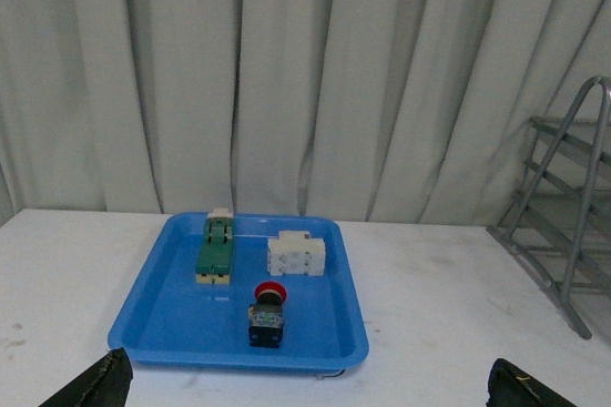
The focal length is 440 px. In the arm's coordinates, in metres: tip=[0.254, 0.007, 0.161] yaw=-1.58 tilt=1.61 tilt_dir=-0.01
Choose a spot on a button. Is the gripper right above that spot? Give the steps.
Button: pixel (267, 312)
Going straight down, the gripper lands: below the image
Error right in the image ≈ 0.004 m
Error up in the image ≈ 0.316 m
Image right, in the arm's axes = (cos(yaw), sin(yaw)) = (cos(-1.58), sin(-1.58)) = (-0.009, -1.000)
Image up, in the arm's axes = (-sin(yaw), cos(yaw)) = (1.000, -0.009)
Move = error right × image right + error up × image up = 0.004 × (-0.009, -1.000) + 0.316 × (1.000, -0.009) = (0.316, -0.007) m
New position = tip + move = (0.254, 0.007) + (0.316, -0.007) = (0.570, 0.000) m
Distance to move = √(0.316² + (-0.007)²) = 0.316 m
Lined up (within 0.02 m)? 0.316 ≥ 0.02, so no
